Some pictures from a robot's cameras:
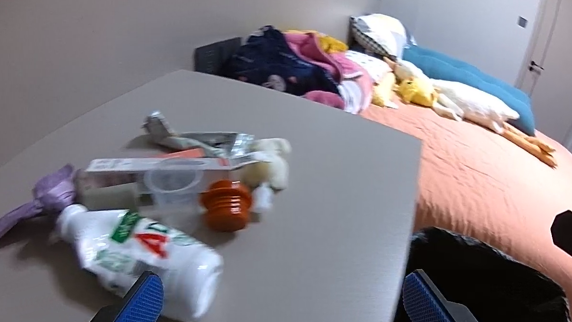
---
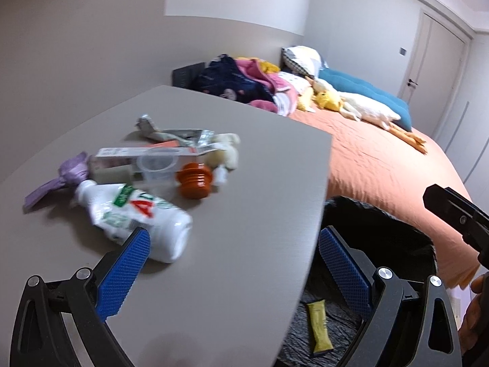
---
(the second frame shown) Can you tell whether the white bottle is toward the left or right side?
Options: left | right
left
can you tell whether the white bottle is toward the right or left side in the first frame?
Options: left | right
left
